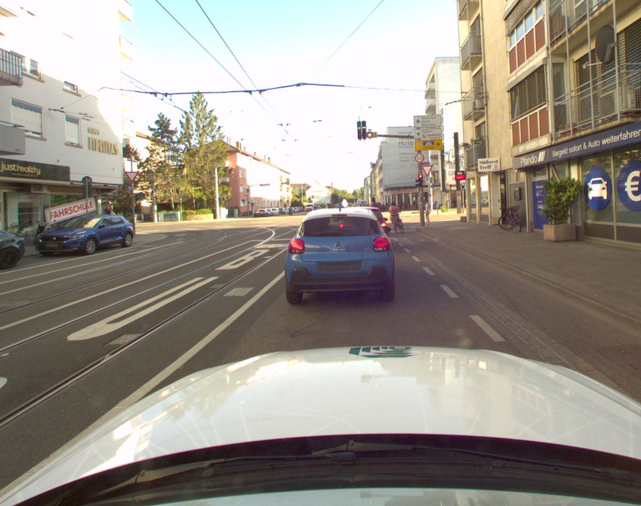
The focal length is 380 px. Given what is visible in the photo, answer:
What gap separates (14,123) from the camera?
1831 centimetres

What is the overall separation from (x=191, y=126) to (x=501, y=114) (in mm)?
52515

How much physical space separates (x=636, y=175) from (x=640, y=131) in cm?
140

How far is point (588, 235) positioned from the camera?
33.2 feet

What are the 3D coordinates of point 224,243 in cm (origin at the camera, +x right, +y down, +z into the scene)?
(-403, -51, 1766)

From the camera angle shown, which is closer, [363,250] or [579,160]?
[363,250]

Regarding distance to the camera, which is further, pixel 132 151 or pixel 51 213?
pixel 132 151

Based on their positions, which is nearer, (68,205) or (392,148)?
(68,205)

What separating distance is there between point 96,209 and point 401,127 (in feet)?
187

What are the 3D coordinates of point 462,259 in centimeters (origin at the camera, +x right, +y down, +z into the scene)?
(369, 18, 947)

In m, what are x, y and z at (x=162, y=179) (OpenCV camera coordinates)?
(-24.59, -11.98, 64.29)

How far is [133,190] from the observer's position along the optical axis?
67.9 meters

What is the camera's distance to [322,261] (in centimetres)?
576

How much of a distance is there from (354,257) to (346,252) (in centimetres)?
15

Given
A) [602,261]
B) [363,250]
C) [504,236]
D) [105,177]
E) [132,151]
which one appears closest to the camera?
[363,250]

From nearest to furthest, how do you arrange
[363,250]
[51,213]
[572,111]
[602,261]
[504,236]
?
[363,250]
[602,261]
[572,111]
[504,236]
[51,213]

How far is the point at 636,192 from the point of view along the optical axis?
8.00 meters

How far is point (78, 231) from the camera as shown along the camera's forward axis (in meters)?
16.5

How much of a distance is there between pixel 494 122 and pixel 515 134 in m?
3.87

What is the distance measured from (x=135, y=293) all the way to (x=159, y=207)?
240 ft

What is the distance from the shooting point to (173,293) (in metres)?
7.54

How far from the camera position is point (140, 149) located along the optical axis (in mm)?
69434

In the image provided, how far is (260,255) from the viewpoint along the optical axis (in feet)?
40.5
